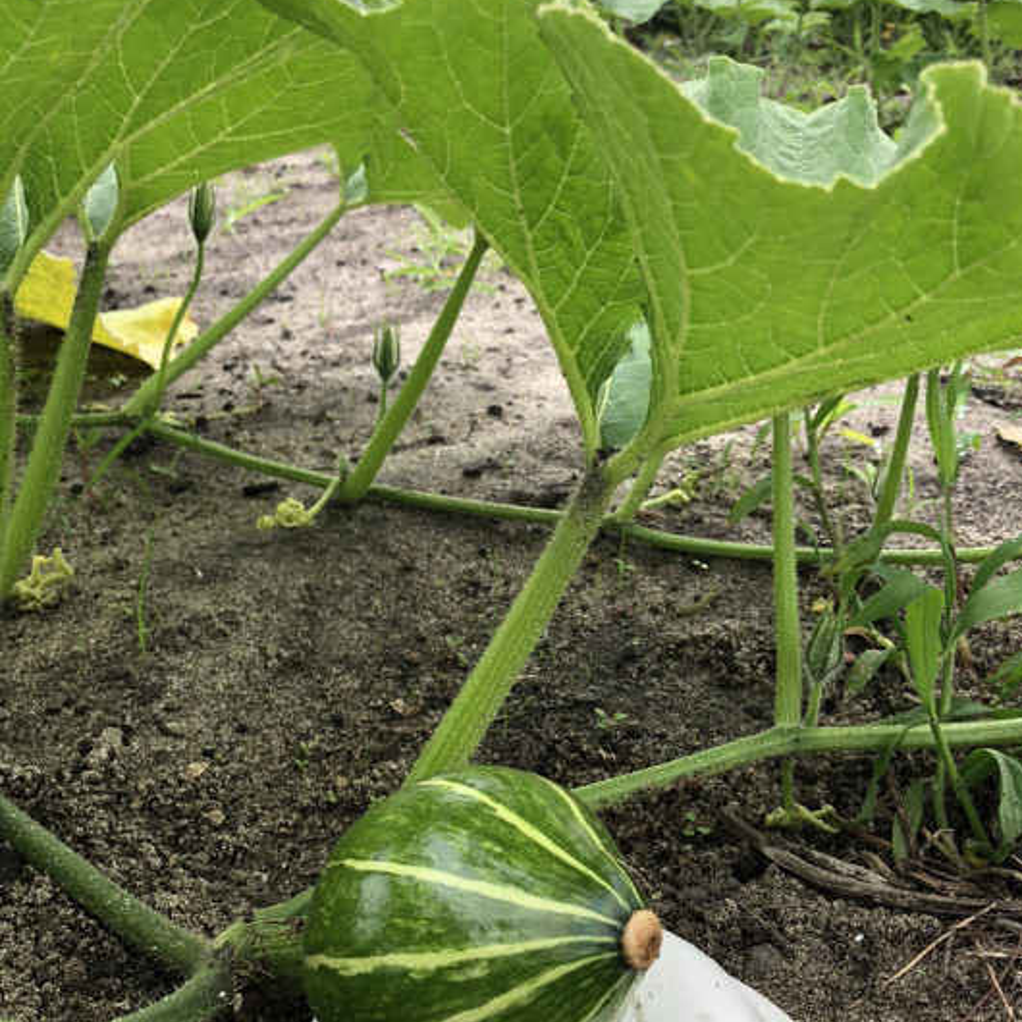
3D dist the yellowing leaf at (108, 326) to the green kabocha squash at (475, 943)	53.0cm
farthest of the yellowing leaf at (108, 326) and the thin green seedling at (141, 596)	The yellowing leaf
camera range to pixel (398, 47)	59.8cm
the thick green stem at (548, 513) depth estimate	90.1cm
